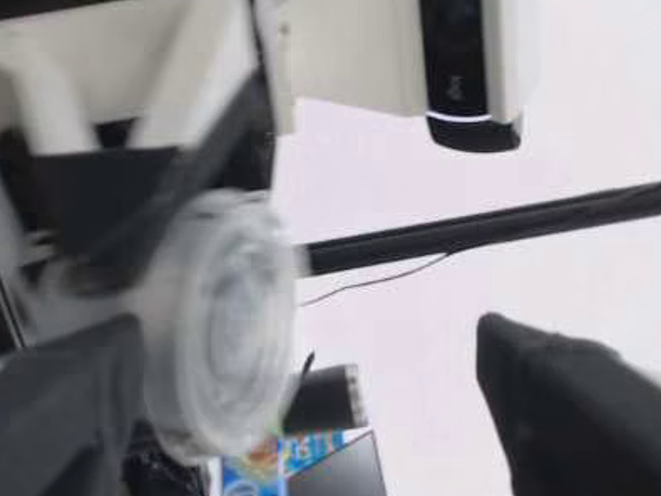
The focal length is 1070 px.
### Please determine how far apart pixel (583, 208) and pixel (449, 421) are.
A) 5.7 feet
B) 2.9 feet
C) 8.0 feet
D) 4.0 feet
D

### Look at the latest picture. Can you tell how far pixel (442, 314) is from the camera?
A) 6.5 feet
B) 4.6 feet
A

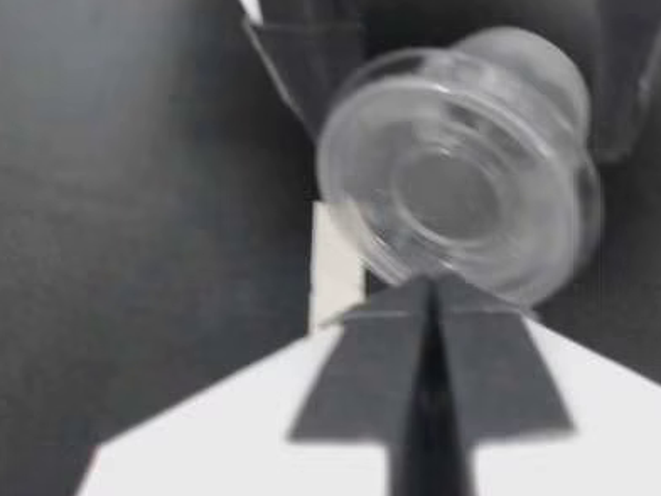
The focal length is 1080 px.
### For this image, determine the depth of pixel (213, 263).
0.6 feet

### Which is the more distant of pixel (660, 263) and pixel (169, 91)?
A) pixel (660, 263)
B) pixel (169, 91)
B

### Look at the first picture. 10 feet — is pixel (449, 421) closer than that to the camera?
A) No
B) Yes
B

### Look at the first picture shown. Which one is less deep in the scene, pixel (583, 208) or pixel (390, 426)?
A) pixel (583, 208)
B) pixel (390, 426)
A

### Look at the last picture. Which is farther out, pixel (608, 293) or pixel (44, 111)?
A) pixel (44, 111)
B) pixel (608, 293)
A

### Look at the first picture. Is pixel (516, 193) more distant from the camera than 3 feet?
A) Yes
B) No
A

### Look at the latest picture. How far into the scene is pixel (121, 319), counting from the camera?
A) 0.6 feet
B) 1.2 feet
A

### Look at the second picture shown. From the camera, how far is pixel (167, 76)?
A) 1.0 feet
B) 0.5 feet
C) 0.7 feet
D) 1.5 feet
C

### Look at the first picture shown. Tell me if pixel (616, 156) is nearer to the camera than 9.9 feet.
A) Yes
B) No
A

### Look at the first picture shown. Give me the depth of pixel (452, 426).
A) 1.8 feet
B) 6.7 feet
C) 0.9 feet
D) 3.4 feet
B

